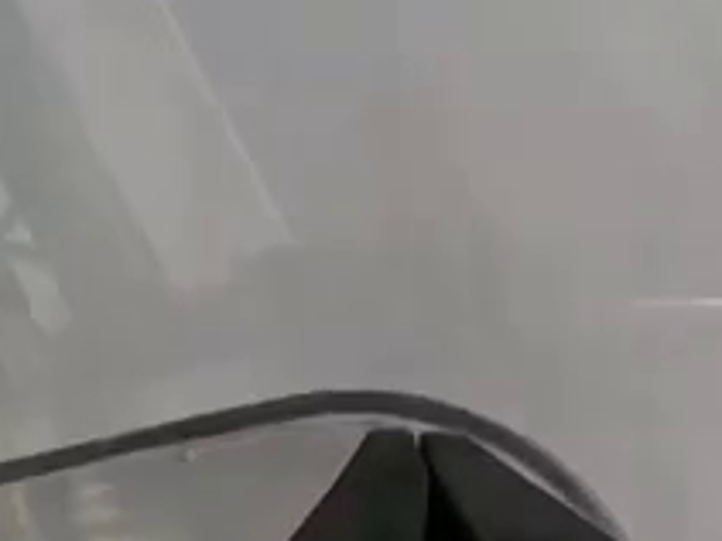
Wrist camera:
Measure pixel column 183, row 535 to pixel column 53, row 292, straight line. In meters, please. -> Somewhere around 0.053m.
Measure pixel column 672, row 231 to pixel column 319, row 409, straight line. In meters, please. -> Somewhere around 0.077m.
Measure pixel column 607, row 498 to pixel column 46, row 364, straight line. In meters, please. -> Somewhere around 0.111m.
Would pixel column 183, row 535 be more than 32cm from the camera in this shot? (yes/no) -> no
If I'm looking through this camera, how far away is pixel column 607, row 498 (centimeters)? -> 21.7cm, roughly.
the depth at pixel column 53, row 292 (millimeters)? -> I'd say 211mm.
